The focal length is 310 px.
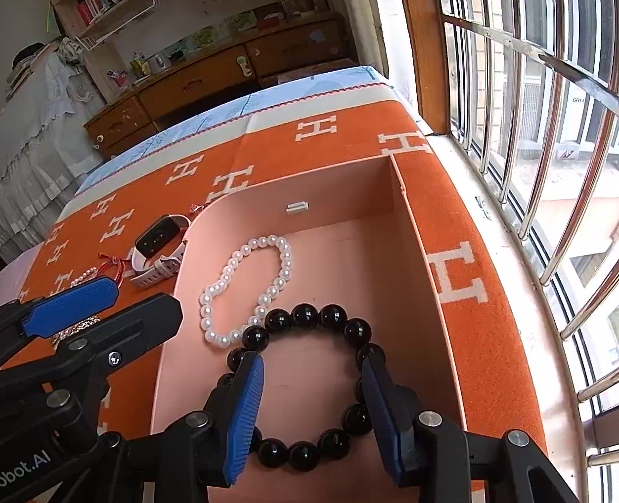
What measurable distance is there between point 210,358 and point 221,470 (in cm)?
11.4

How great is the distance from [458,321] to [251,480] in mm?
137

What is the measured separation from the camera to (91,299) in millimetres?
132

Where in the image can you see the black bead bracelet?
[306,317]

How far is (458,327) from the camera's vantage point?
0.471 ft

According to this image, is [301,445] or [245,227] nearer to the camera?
[301,445]

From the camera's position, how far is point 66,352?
0.215 ft

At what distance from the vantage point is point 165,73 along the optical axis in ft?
3.140

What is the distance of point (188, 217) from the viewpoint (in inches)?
11.07

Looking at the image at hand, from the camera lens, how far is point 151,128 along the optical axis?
1121mm

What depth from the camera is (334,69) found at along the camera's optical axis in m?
0.796

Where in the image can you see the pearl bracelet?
[249, 285]

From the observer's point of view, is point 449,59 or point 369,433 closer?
point 369,433

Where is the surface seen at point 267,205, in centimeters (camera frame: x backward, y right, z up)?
(-19.9, -2.8, 3.1)

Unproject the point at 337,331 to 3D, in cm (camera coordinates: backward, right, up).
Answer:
(-15.7, 1.5, -4.2)

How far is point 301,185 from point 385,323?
9.8cm

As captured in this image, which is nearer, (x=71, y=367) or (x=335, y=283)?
(x=71, y=367)

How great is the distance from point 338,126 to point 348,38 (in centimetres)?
86.0

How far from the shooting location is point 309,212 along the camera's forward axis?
20.3 centimetres
